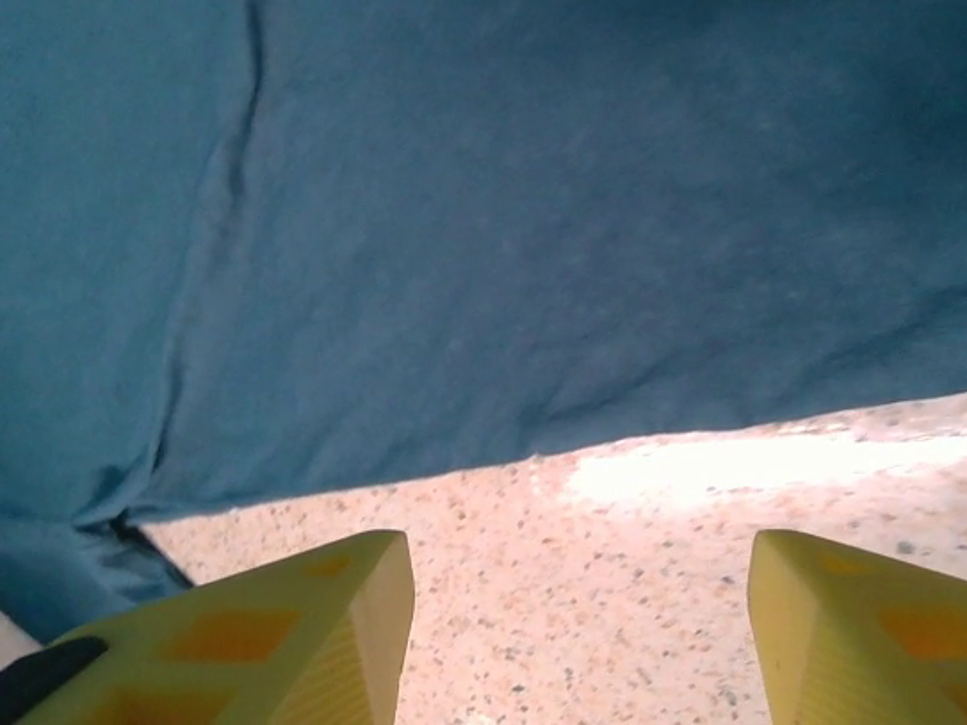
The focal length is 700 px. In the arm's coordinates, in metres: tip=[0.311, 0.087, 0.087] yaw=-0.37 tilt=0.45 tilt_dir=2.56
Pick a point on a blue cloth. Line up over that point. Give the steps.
Blue cloth: at (406, 173)
Where the gripper would land: (721, 343)
Error right in the picture: about -0.084 m
Error up in the picture: about 0.033 m
Picture right, in the arm's axes = (cos(yaw), sin(yaw)) = (cos(-0.37), sin(-0.37)) = (0.932, -0.362)
Picture up, in the arm's axes = (-sin(yaw), cos(yaw)) = (0.362, 0.932)
Move = error right * picture right + error up * picture up = -0.084 * (0.932, -0.362) + 0.033 * (0.362, 0.932) = (-0.066, 0.061) m
Goal = tip + move = (0.311, 0.087) + (-0.066, 0.061) = (0.245, 0.148) m
Length of the move = sqrt((-0.066)^2 + 0.061^2) = 0.090 m
Lined up already (within 0.02 m)? 0.090 >= 0.02, so no
